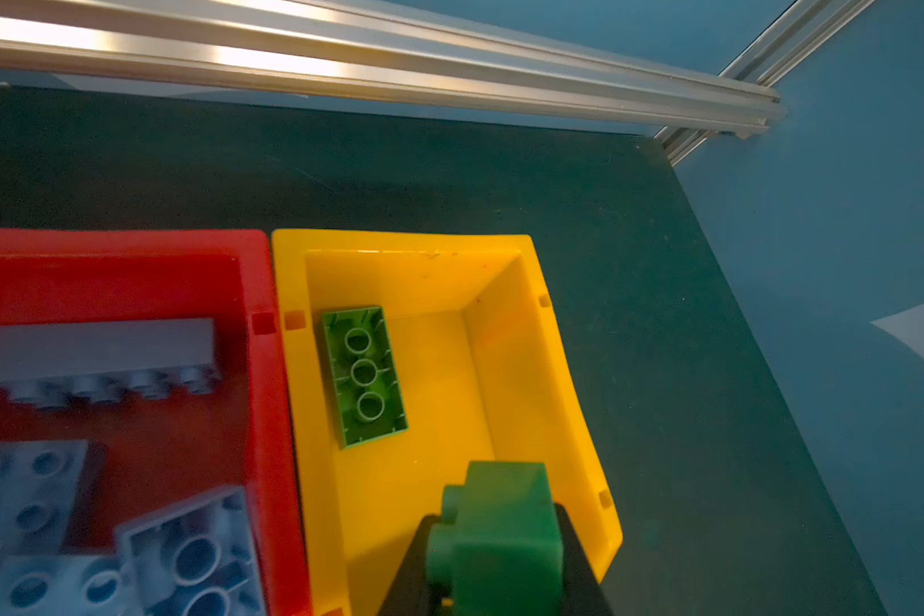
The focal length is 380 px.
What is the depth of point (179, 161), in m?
0.208
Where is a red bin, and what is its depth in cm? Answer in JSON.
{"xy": [123, 254], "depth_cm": 12.0}
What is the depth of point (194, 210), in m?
0.203
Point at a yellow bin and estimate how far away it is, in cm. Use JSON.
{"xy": [417, 248], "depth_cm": 16.9}
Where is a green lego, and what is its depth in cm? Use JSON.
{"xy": [499, 518], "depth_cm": 7.0}
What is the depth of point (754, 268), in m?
0.430
